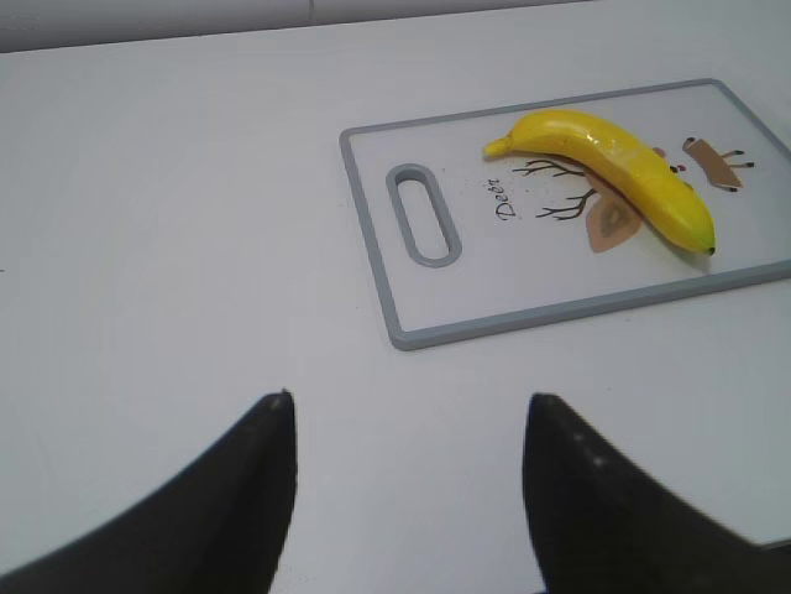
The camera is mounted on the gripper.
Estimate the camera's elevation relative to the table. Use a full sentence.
The camera is 0.337 m above the table.

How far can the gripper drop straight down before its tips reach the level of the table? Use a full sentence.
The fingertips are 0.223 m off the table.

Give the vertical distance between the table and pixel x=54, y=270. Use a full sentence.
Relative to the table, the height of pixel x=54, y=270 is 0.000 m.

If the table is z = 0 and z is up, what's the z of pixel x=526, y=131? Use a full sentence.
Pixel x=526, y=131 is 0.030 m above the table.

